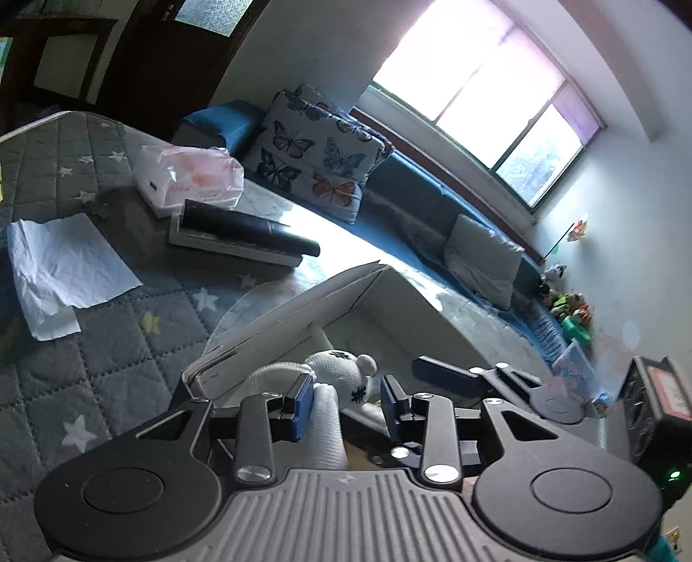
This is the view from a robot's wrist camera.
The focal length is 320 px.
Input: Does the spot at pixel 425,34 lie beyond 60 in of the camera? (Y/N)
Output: Y
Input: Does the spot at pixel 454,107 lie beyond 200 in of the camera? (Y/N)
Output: N
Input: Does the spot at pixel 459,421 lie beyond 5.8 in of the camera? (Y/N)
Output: N
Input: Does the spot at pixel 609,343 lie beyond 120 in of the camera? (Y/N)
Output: N
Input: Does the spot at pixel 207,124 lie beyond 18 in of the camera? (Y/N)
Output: Y
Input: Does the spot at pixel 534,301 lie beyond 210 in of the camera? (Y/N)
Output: N
